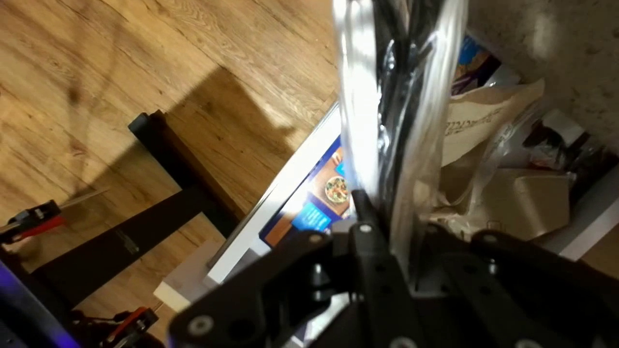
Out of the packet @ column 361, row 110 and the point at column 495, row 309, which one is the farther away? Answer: packet @ column 361, row 110
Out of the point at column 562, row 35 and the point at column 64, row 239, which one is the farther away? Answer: point at column 64, row 239
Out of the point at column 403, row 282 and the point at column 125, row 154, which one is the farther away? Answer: point at column 125, row 154
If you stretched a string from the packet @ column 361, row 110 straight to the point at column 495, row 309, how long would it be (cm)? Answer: 9.7
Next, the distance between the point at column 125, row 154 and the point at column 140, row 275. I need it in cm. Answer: 44.3
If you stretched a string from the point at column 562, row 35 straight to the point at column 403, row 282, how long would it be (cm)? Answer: 20.1
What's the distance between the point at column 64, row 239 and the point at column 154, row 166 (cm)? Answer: 47.5
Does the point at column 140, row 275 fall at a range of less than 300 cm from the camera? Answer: Yes
